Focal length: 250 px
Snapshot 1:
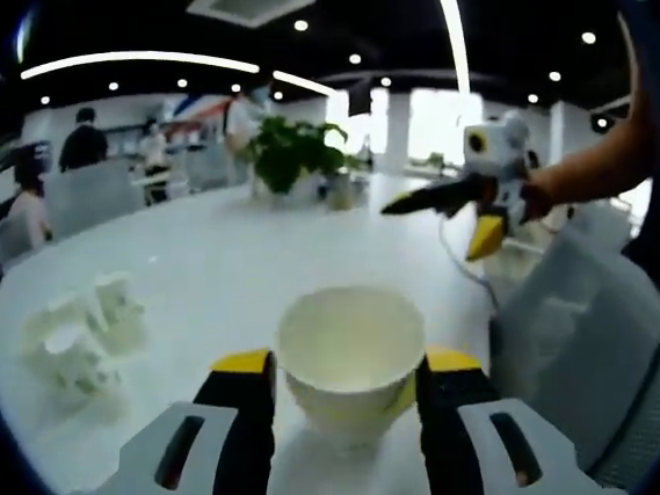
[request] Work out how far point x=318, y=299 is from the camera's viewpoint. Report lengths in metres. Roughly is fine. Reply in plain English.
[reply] The depth is 0.1 meters.
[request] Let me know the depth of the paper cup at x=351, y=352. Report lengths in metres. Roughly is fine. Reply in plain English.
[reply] Depth: 0.1 meters.
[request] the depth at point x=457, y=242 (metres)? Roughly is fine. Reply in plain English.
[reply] Roughly 0.5 meters from the viewpoint.
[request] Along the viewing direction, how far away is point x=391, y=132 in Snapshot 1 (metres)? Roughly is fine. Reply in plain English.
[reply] Looks like 4.8 meters.
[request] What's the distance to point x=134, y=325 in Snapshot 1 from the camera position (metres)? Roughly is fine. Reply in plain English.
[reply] 0.2 meters, roughly.
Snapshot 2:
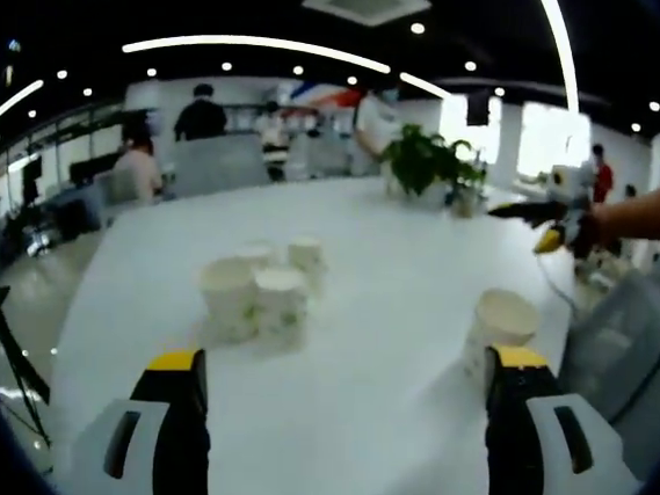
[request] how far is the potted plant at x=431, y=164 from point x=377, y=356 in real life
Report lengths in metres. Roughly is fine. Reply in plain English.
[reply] Approximately 0.7 meters.
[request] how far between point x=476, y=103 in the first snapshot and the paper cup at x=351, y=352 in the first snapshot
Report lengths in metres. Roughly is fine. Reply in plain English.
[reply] Roughly 5.4 meters.
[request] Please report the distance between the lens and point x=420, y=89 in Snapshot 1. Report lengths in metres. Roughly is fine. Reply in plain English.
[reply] 4.2 meters, roughly.
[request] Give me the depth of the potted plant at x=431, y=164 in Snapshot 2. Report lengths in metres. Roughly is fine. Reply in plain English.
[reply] Roughly 0.7 meters from the viewpoint.
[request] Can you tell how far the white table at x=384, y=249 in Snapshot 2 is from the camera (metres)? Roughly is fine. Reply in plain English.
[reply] I'd estimate 0.5 meters.
